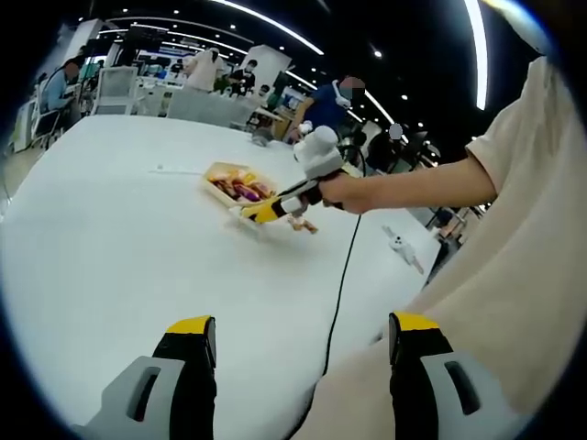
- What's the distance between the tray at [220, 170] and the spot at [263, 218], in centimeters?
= 25.4
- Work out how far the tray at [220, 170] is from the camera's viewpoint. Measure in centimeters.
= 49.2
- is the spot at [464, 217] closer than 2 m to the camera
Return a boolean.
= False
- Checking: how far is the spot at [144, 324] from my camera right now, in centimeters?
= 15.3
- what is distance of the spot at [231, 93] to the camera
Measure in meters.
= 2.375
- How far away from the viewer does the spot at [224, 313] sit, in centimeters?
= 22.9
